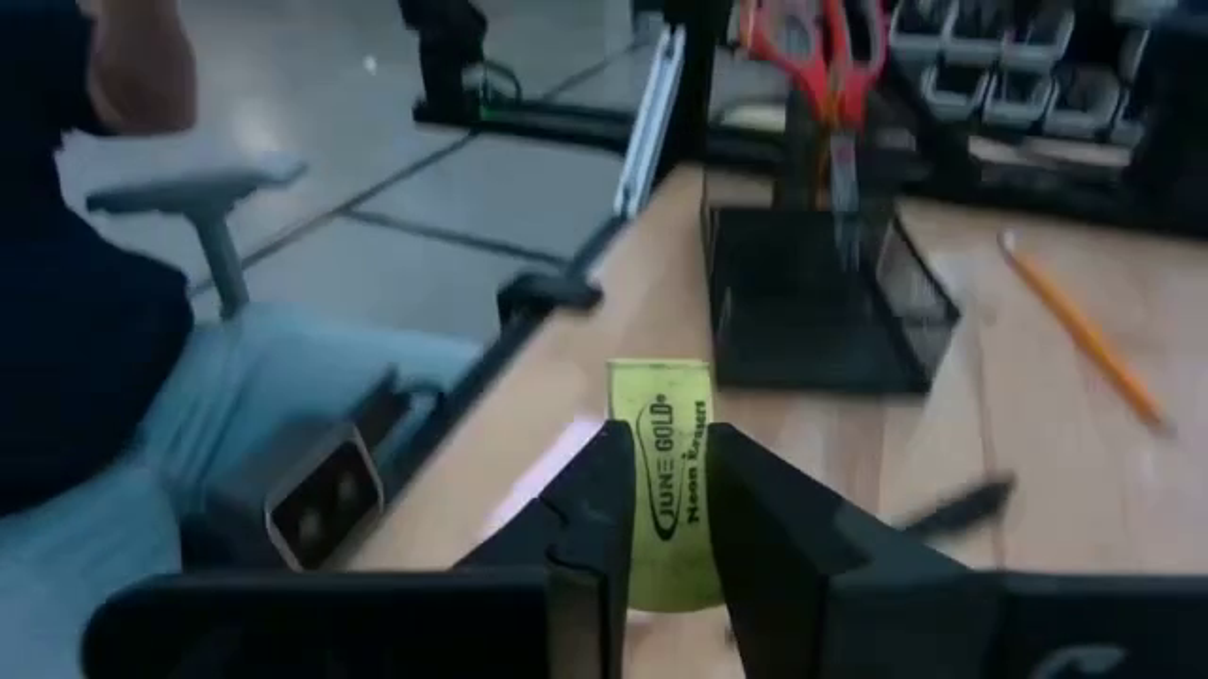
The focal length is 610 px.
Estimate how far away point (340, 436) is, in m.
0.216
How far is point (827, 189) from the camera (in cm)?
38.1
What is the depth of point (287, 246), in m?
2.011
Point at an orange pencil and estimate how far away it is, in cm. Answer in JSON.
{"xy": [1076, 331], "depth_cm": 33.7}
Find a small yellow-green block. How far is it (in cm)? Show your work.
Position in the image: (659, 425)
Edge pixels: (659, 359), (670, 611)
Size in the image = √((670 − 659)² + (611 − 359)²) = 252 px
Real size ≈ 4.6 cm
Distance from the camera = focal length × real size ÷ size in the image = 610 × 4.6 ÷ 252 = 11.1 cm
